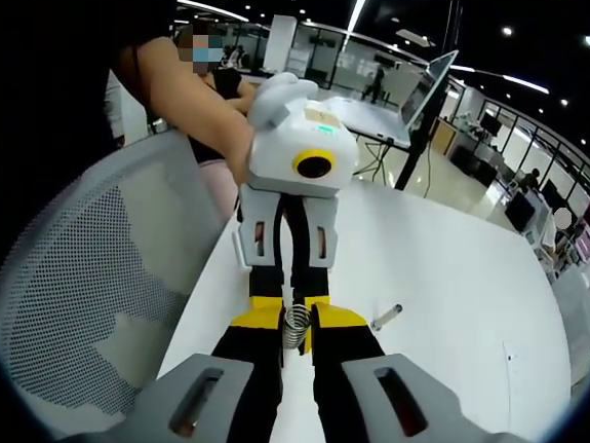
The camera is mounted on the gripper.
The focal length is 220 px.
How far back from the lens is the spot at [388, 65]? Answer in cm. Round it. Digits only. 412
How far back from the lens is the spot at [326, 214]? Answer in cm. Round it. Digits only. 18
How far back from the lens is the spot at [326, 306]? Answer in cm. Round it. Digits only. 11
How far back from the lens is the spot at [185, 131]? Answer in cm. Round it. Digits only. 23
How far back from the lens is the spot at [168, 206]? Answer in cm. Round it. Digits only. 24
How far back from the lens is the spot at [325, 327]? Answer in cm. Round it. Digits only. 9
